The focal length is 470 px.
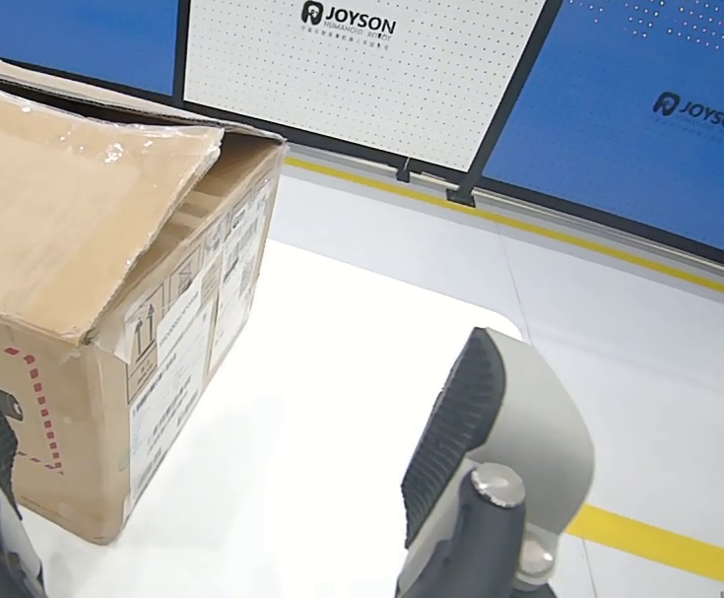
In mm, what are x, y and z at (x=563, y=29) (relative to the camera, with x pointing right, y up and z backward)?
(797, 1073, -2125)

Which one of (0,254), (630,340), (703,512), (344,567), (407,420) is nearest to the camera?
(0,254)

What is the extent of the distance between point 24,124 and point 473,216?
88.95 inches

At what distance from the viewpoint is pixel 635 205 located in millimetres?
2516

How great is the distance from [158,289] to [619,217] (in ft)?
8.862

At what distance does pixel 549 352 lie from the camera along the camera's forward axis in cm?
169.9

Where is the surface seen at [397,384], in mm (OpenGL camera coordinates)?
(25, -76, -418)

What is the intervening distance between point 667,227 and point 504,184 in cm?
76.4

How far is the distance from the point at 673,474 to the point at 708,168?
154.8cm

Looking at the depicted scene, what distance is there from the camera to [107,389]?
0.568ft

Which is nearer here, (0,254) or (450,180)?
(0,254)

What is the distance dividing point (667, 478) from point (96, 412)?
158.8cm

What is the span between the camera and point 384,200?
2.235 metres

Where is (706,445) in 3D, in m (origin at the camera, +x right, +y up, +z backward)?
(0.980, -0.431, -1.586)

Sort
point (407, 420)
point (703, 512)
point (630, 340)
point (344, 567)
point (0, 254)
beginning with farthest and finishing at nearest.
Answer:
point (630, 340) → point (703, 512) → point (407, 420) → point (344, 567) → point (0, 254)

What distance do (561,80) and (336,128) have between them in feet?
3.212

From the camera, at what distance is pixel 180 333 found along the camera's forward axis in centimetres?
24.6

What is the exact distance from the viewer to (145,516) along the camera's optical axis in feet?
0.864

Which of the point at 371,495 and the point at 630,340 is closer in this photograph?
the point at 371,495

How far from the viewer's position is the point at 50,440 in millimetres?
189

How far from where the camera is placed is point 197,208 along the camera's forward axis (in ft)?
0.777

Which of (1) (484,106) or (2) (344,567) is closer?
(2) (344,567)

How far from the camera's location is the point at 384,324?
0.483 m
